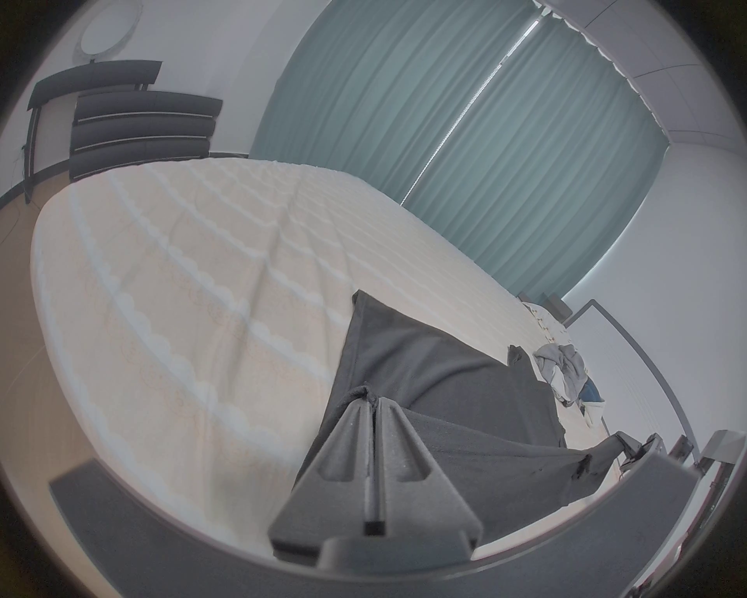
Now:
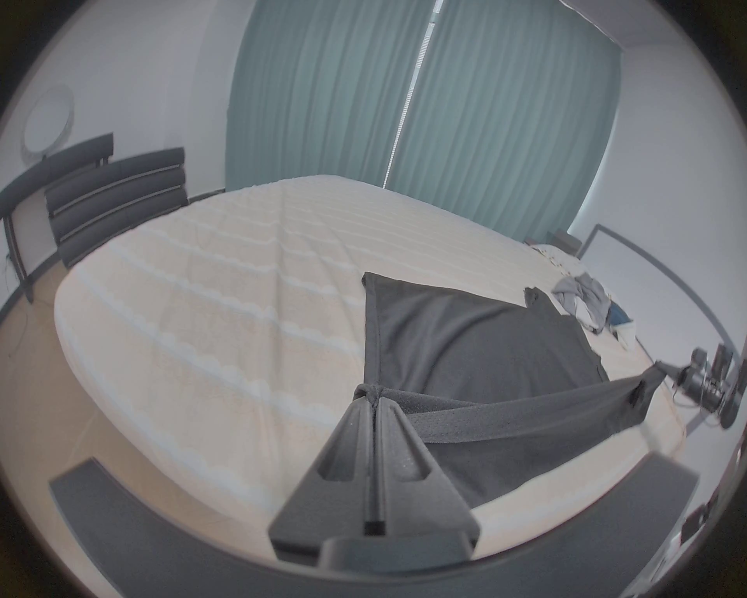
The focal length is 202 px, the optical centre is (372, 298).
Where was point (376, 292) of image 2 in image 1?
[364, 316]
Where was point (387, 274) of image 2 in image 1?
[381, 297]
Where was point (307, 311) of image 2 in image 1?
[284, 315]
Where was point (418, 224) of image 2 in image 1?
[424, 251]
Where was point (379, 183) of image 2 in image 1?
[398, 199]
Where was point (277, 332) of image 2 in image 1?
[244, 331]
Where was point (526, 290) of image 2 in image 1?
[511, 347]
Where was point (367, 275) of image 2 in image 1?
[359, 293]
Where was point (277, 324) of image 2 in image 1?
[247, 322]
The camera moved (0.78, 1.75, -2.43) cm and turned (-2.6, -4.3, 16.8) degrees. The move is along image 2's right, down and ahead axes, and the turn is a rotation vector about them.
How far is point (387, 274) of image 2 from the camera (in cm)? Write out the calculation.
Match in image 1: (381, 297)
Lens distortion: small
With the camera's turn undone = (381, 297) rotated by (2.6, 4.3, -16.8) degrees = (394, 283)
Shift in y = 283 - 274 = 9 px, too small to triangulate
Depth by eye: about 34.5 cm
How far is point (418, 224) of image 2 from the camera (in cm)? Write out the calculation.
Match in image 1: (424, 251)
Lens distortion: small
With the camera's turn undone = (424, 251) rotated by (2.6, 4.3, -16.8) degrees = (423, 225)
Shift in x = 423 - 418 = 5 px, too small to triangulate
Depth by eye: about 68.9 cm
